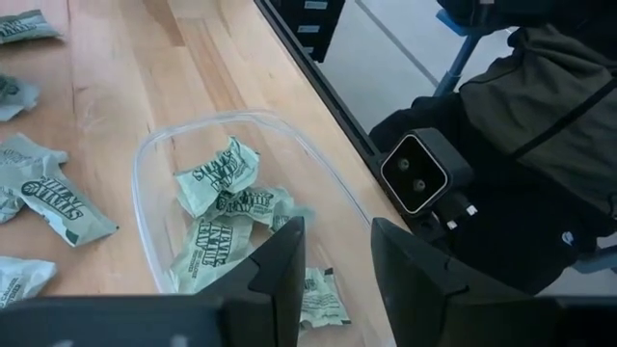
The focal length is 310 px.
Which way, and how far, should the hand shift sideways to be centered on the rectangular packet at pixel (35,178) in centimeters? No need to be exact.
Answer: In the left-right direction, the rectangular packet at pixel (35,178) is displaced from the claw by 15 cm to the left.
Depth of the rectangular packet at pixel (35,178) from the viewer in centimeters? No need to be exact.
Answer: Looking through the camera, the rectangular packet at pixel (35,178) is about 16 cm away.
